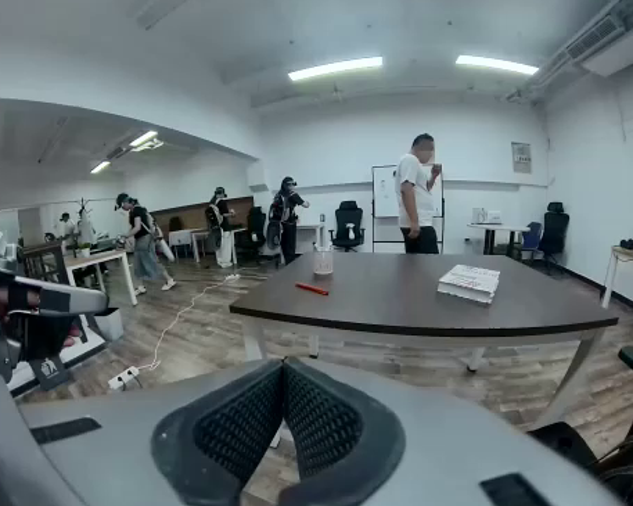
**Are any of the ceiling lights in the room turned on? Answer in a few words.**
Yes, several are on

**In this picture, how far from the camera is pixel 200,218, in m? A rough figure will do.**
4.8

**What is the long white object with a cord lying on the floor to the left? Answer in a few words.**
A power strip

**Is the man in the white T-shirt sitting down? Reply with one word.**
No

